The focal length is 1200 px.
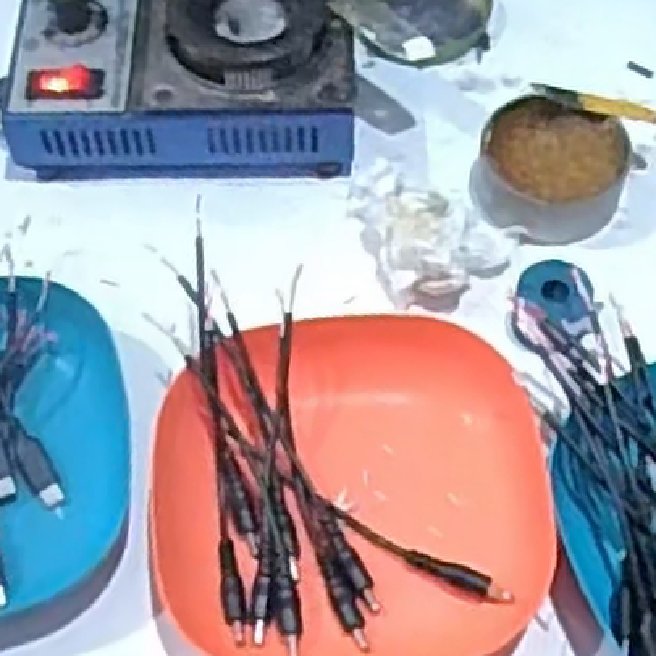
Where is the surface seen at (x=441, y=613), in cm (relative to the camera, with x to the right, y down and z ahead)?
(4.0, 10.1, 42.1)

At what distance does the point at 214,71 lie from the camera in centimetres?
52.2

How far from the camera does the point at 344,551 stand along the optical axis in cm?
43.4

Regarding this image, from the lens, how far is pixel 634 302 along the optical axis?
49.8 cm

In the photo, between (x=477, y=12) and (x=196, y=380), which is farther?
(x=477, y=12)

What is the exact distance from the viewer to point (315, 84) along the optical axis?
51.4cm

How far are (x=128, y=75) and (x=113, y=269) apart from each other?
0.08m

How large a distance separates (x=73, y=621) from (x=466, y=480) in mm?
151

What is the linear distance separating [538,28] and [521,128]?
8.3cm

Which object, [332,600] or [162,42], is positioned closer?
[332,600]

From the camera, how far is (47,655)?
43.0cm

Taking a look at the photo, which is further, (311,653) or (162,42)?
(162,42)

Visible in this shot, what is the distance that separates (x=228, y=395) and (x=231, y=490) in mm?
36

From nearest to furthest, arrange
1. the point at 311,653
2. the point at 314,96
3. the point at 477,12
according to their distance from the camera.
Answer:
the point at 311,653 → the point at 314,96 → the point at 477,12

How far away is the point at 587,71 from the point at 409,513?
0.25 meters

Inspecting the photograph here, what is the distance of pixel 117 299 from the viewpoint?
0.50 meters

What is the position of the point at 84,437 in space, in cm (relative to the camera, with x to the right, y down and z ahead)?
(-9.3, 4.2, 46.0)

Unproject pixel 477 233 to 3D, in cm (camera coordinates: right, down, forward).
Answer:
(6.4, -4.0, 51.4)

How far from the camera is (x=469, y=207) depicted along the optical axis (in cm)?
51.9

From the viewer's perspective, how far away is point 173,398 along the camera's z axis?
0.45 meters

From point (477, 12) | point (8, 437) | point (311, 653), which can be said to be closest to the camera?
point (311, 653)

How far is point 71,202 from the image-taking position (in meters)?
0.55

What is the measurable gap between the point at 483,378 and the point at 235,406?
94mm
